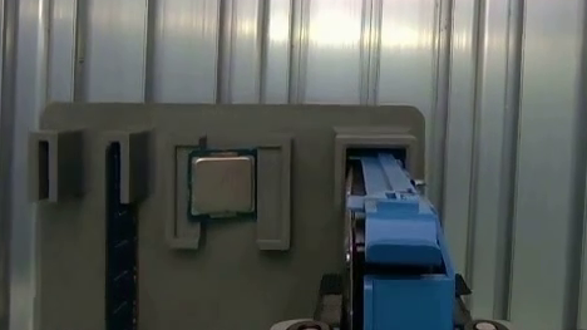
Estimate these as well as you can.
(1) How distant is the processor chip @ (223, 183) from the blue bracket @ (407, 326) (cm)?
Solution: 16.4 cm
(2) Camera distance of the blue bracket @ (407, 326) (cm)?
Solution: 11.5 cm
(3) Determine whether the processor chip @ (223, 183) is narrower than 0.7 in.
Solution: No
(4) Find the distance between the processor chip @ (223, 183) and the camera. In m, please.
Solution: 0.257 m
